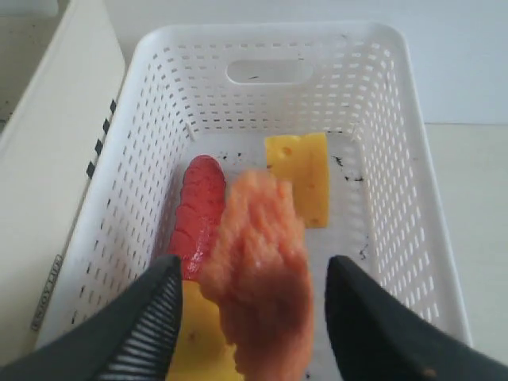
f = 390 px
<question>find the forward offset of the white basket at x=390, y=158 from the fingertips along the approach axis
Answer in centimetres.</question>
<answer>9.0 cm</answer>
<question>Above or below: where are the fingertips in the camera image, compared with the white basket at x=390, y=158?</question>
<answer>below</answer>
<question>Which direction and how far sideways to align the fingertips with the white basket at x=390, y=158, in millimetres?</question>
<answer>73 mm right</answer>
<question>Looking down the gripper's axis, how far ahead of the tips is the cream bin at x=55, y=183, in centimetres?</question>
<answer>3.6 cm</answer>
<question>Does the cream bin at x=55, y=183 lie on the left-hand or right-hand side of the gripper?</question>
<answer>left</answer>
